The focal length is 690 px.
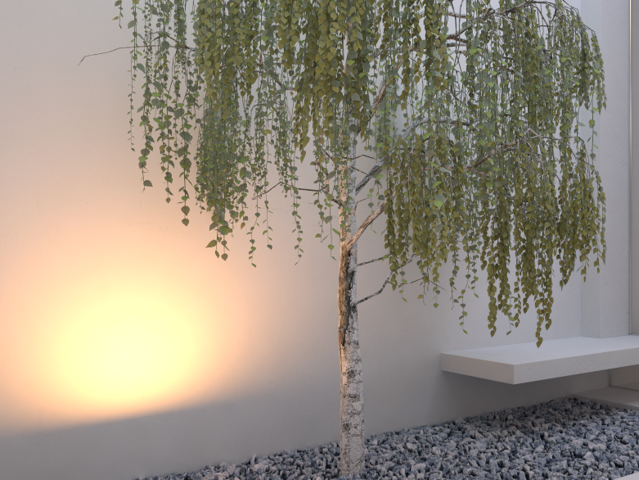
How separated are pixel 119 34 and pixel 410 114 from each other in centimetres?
149

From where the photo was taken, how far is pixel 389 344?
3.88m

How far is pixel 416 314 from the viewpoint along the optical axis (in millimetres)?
3955

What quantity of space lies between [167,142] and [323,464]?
1673 mm

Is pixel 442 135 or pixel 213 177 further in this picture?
pixel 213 177

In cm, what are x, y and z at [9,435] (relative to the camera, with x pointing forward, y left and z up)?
(318, 120, -80)

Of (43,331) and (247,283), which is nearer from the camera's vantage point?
(43,331)

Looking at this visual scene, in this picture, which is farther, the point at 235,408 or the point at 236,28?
the point at 235,408

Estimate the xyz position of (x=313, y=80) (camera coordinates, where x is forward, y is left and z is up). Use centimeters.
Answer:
(236, 2, 52)

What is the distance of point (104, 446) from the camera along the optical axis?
3.31 metres

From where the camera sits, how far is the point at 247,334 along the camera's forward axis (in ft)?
11.7

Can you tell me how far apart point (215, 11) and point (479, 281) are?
229 cm

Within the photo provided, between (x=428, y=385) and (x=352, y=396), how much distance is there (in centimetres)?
97

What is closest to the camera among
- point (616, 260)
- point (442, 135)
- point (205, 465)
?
point (442, 135)

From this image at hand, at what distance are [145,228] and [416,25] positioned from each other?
1.72m

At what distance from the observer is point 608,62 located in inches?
173

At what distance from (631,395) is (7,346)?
3.47 m

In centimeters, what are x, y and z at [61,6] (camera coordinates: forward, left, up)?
(333, 106, 97)

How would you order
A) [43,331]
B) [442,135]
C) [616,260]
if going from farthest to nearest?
1. [616,260]
2. [43,331]
3. [442,135]

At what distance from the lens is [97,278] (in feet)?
10.9

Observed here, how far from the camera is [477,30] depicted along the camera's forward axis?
2.45 meters

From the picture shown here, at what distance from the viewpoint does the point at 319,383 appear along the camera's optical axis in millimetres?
3707

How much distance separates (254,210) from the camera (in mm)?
3609
